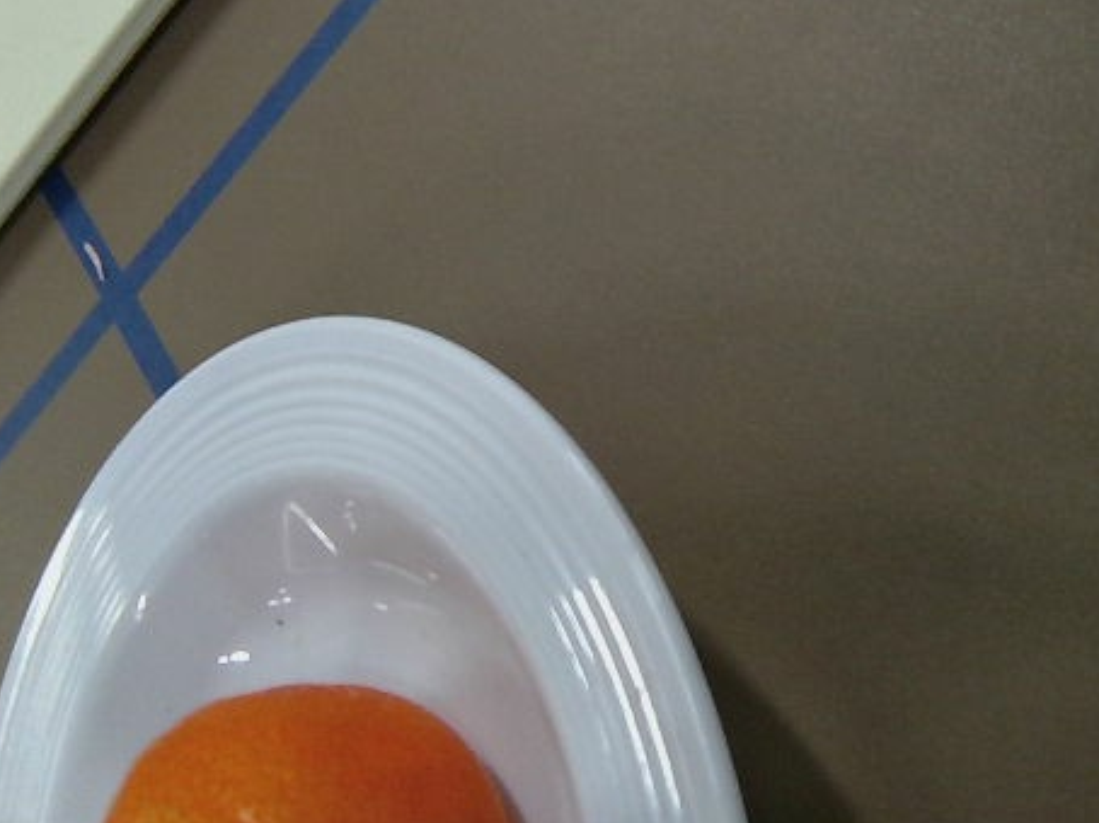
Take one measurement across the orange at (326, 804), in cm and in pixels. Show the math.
Physical span ≈ 6.1 cm
Edges: (114, 804), (504, 804)
Span in the image = 504 - 114 = 390 px
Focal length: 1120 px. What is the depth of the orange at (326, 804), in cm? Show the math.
Distance = focal length · physical span / span in the image = 1120 · 6.1 / 390 = 17.5 cm
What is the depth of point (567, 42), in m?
0.256
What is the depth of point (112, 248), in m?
0.318
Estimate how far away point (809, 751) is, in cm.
19.7
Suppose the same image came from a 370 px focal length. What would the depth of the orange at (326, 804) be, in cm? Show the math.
Distance = focal length · physical span / span in the image = 370 · 6.1 / 390 = 5.8 cm
